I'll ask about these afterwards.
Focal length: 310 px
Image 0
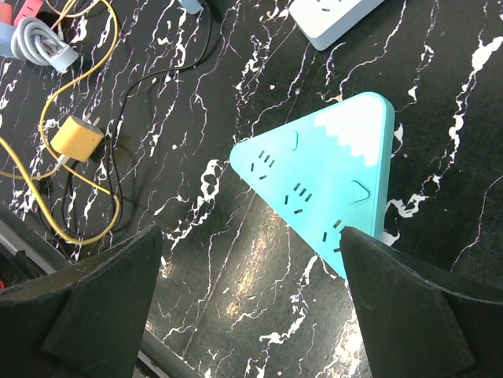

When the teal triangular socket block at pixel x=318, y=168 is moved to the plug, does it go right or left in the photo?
left
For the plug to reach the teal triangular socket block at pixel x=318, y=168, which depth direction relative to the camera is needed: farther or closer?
closer
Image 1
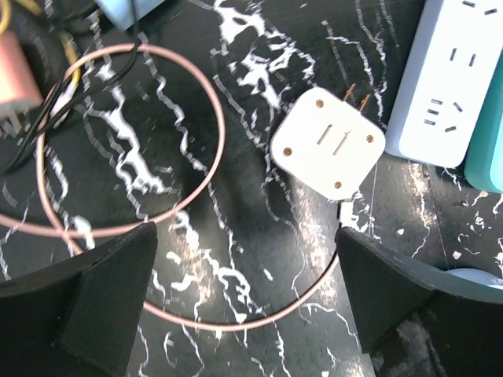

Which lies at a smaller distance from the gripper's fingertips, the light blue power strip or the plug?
the plug
